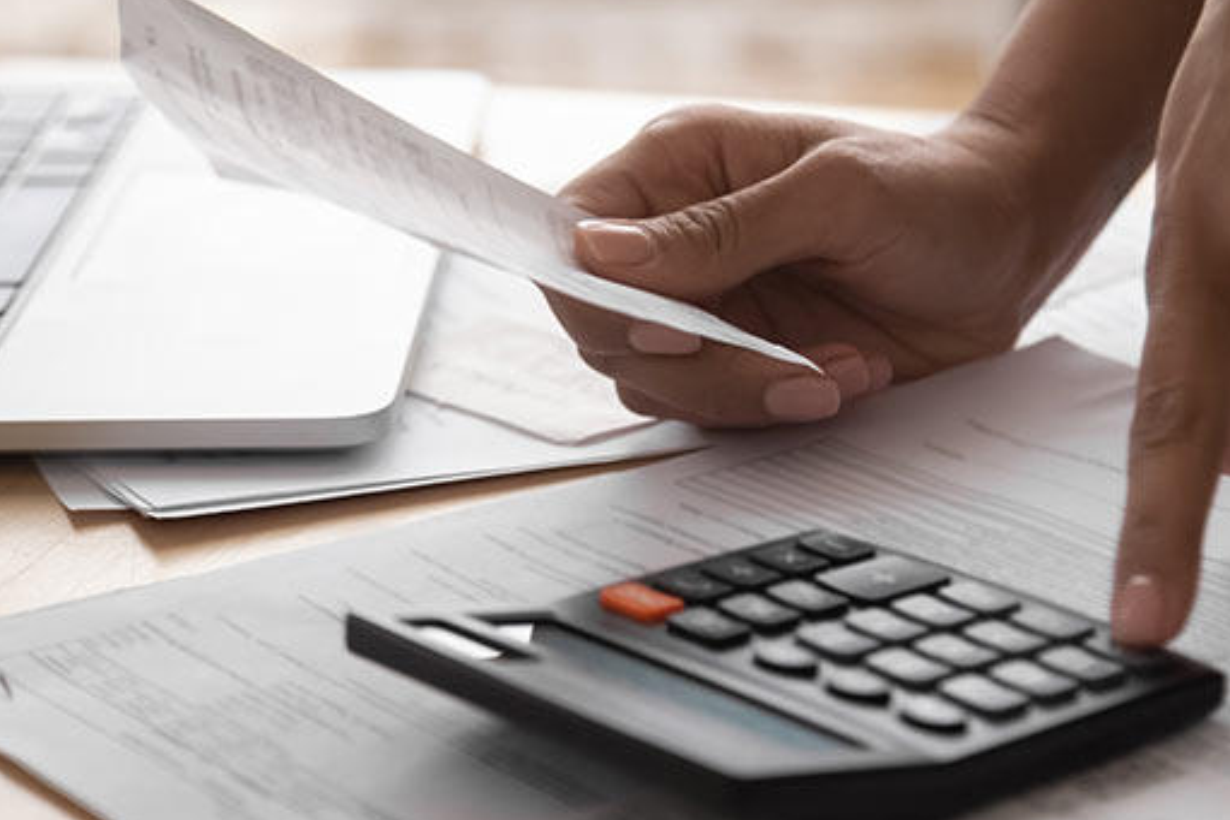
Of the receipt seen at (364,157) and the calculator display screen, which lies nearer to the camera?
the calculator display screen
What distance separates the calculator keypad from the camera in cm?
65.4 cm
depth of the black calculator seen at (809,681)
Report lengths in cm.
63.6 cm
